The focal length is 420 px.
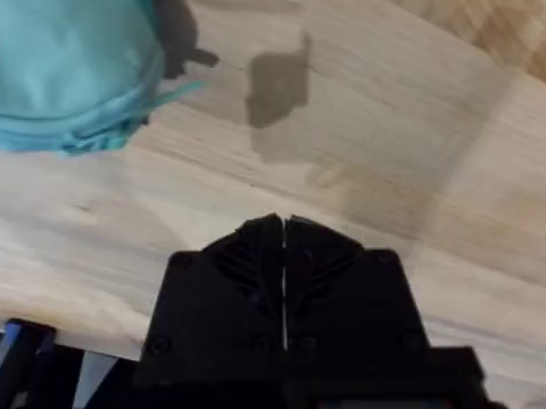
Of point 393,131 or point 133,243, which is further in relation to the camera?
point 133,243

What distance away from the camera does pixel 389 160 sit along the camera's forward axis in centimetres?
25.4

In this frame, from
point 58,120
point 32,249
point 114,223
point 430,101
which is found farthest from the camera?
point 32,249

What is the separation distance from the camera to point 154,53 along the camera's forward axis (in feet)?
0.57

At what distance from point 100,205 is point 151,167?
0.186 ft

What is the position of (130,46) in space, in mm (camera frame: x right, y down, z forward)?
(-53, -59, 156)

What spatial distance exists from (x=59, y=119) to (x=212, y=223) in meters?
0.17

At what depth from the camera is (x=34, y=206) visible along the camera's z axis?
0.979 feet

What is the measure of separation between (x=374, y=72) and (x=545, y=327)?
0.33 m

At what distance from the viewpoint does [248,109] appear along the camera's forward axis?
0.23m

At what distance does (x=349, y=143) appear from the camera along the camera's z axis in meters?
0.25

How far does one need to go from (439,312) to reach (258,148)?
245 millimetres

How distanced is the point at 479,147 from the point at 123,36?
20.0cm

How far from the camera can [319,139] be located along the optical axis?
0.24 meters

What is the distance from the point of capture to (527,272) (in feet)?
1.08

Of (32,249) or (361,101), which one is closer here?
(361,101)

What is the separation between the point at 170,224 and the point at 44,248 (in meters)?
0.11

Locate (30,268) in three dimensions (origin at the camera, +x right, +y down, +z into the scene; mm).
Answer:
(-205, 54, 356)

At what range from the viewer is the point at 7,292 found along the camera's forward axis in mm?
385

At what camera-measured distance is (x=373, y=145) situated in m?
0.25

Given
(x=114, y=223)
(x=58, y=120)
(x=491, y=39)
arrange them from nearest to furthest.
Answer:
(x=58, y=120) < (x=491, y=39) < (x=114, y=223)

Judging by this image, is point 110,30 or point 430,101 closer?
point 110,30

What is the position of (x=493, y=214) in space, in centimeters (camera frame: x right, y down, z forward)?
(15.1, 0.7, 28.2)
